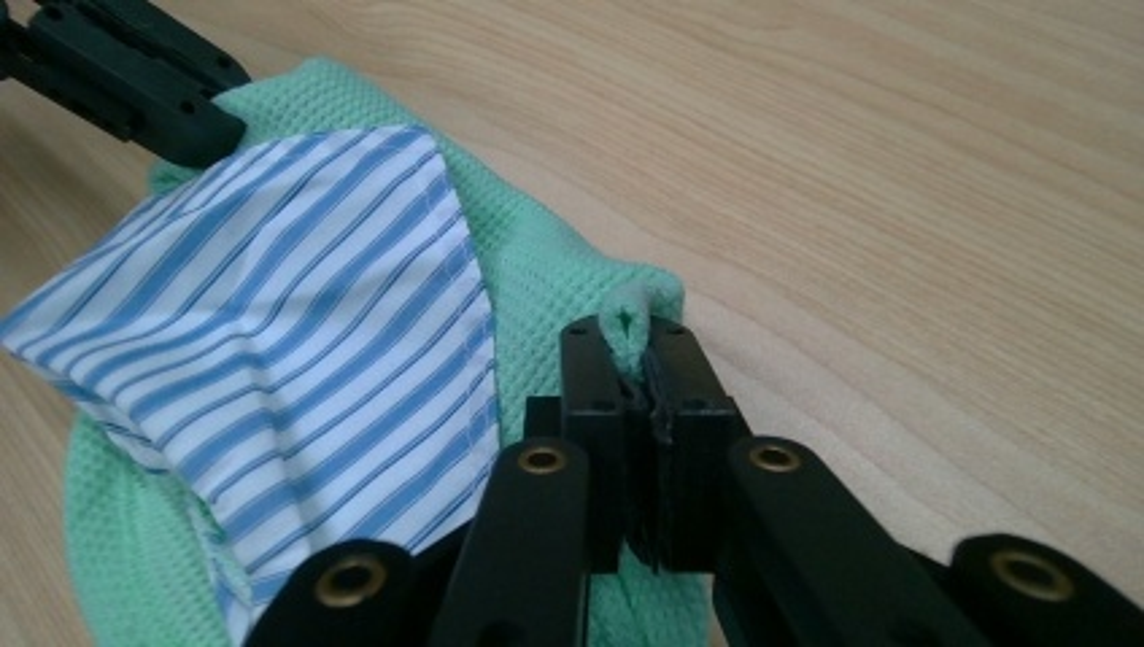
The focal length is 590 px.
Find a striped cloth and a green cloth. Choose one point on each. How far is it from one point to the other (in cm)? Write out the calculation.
Striped cloth: at (260, 332), depth ≈ 12.8 cm
Green cloth: at (141, 529), depth ≈ 11.9 cm
Difference in the image plane ≈ 4.5 cm
Depth difference = 12.8 - 11.9 = 0.9 cm
Total distance = √(difference in the image plane² + depth difference²) = √(4.5² + 0.9²) = 4.6 cm
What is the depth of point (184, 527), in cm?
11.4
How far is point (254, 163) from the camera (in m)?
0.128
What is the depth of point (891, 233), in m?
0.164
